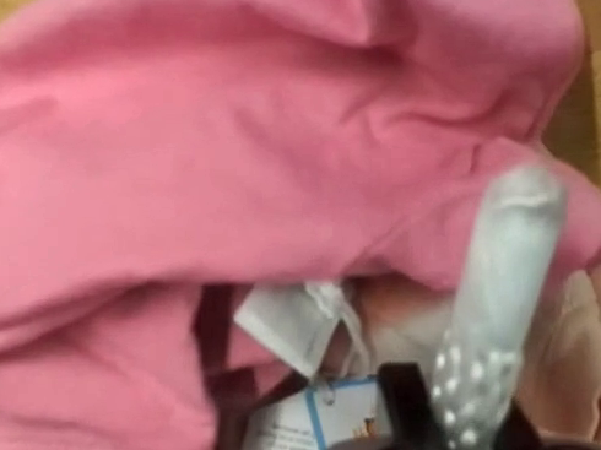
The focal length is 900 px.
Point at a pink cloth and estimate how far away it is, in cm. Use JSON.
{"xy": [238, 119], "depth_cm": 16.7}
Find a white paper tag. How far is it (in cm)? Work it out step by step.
Location: (281, 315)
Opposite edges: (270, 349), (312, 295)
Apparent size = sqrt((312 - 270)^2 + (349 - 295)^2) = 68 px
Actual size ≈ 1.2 cm
Depth = focal length * actual size / apparent size = 900 * 1.2 / 68 = 15.9 cm
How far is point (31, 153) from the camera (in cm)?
17.4
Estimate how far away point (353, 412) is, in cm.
18.7
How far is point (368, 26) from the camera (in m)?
0.157
